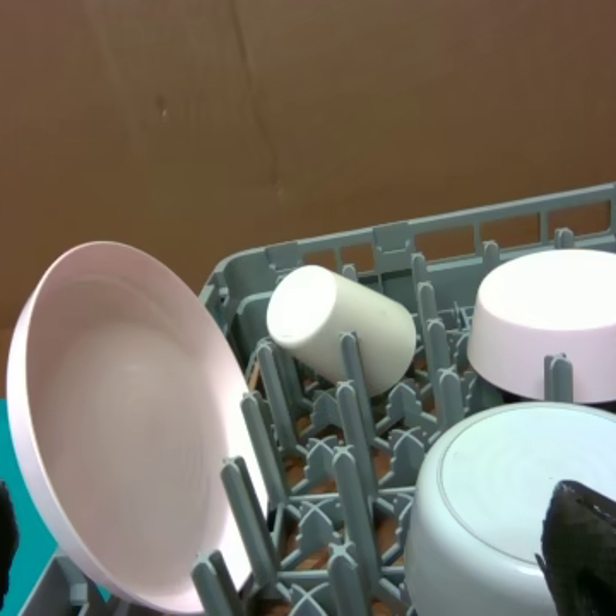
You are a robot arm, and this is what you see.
the plate at x=129, y=387 lateral displacement: left by 0.080 m
the plate at x=129, y=387 distance from viewpoint: 0.295 m
